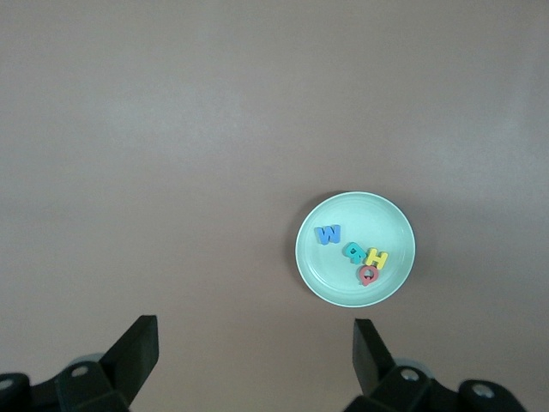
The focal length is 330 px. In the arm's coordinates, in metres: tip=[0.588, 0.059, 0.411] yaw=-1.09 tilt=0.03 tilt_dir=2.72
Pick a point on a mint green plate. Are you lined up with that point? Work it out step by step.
Mint green plate: at (371, 222)
Spot straight below the gripper: (278, 219)
Gap right in the picture ≈ 0.159 m
Gap up in the picture ≈ -0.009 m
Picture right, in the arm's axes = (cos(yaw), sin(yaw)) = (cos(-1.09), sin(-1.09)) = (0.462, -0.887)
Picture up, in the arm's axes = (-sin(yaw), cos(yaw)) = (0.887, 0.462)
Move = gap right · picture right + gap up · picture up = 0.159 · (0.462, -0.887) + (-0.009) · (0.887, 0.462) = (0.065, -0.145) m
New position = tip + move = (0.588, 0.059) + (0.065, -0.145) = (0.653, -0.086) m
Length of the move = √(0.065² + (-0.145)²) = 0.159 m
Lined up (within 0.02 m)? 0.159 ≥ 0.02, so no
